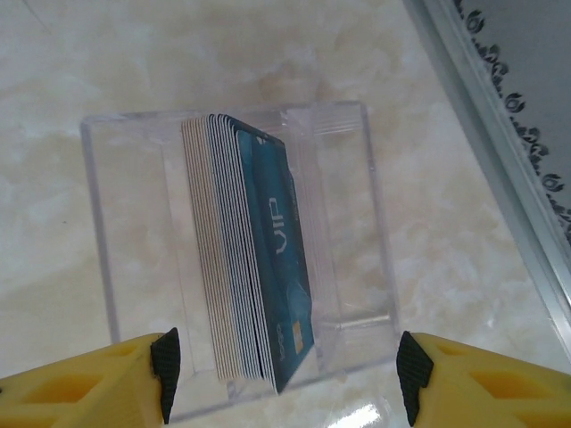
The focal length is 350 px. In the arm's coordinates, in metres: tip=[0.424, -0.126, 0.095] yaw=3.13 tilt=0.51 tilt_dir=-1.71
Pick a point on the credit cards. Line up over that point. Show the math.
Credit cards: pixel (254, 259)
Going straight down, the gripper lands at: (283, 331)
Error right in the image ≈ -0.008 m
Error up in the image ≈ 0.024 m
Image right, in the arm's axes = (cos(yaw), sin(yaw)) = (cos(3.13), sin(3.13)) = (-1.000, 0.012)
Image up, in the arm's axes = (-sin(yaw), cos(yaw)) = (-0.012, -1.000)
Move = error right × image right + error up × image up = -0.008 × (-1.000, 0.012) + 0.024 × (-0.012, -1.000) = (0.008, -0.024) m
New position = tip + move = (0.424, -0.126) + (0.008, -0.024) = (0.432, -0.150) m
Distance to move = √(0.008² + (-0.024)²) = 0.025 m
Lined up before moving (within 0.02 m)? 0.025 ≥ 0.02, so no
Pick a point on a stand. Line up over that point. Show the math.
Stand: pixel (134, 232)
Going straight down, the gripper lands at: (283, 331)
Error right in the image ≈ -0.069 m
Error up in the image ≈ 0.033 m
Image right, in the arm's axes = (cos(yaw), sin(yaw)) = (cos(3.13), sin(3.13)) = (-1.000, 0.012)
Image up, in the arm's axes = (-sin(yaw), cos(yaw)) = (-0.012, -1.000)
Move = error right × image right + error up × image up = -0.069 × (-1.000, 0.012) + 0.033 × (-0.012, -1.000) = (0.069, -0.034) m
New position = tip + move = (0.424, -0.126) + (0.069, -0.034) = (0.493, -0.160) m
Distance to move = √(0.069² + (-0.034)²) = 0.077 m
Lined up before moving (within 0.02 m)? 0.077 ≥ 0.02, so no
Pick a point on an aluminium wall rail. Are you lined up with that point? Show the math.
Aluminium wall rail: pixel (500, 151)
Going straight down, the gripper lands at: (283, 331)
Error right in the image ≈ 0.159 m
Error up in the image ≈ 0.089 m
Image right, in the arm's axes = (cos(yaw), sin(yaw)) = (cos(3.13), sin(3.13)) = (-1.000, 0.012)
Image up, in the arm's axes = (-sin(yaw), cos(yaw)) = (-0.012, -1.000)
Move = error right × image right + error up × image up = 0.159 × (-1.000, 0.012) + 0.089 × (-0.012, -1.000) = (-0.160, -0.087) m
New position = tip + move = (0.424, -0.126) + (-0.160, -0.087) = (0.264, -0.213) m
Distance to move = √((-0.160)² + (-0.087)²) = 0.182 m
Lined up (within 0.02 m)? 0.182 ≥ 0.02, so no
